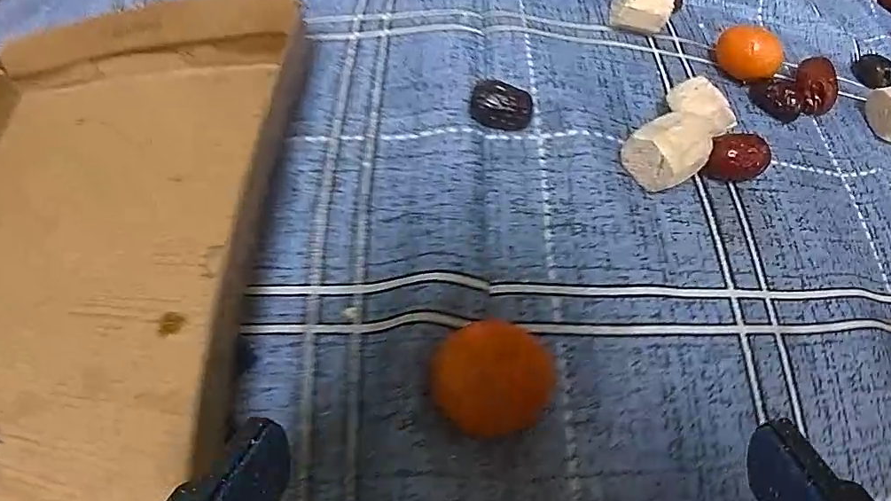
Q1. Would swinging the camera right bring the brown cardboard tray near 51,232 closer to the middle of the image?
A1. No

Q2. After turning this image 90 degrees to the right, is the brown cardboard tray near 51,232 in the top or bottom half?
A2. Top

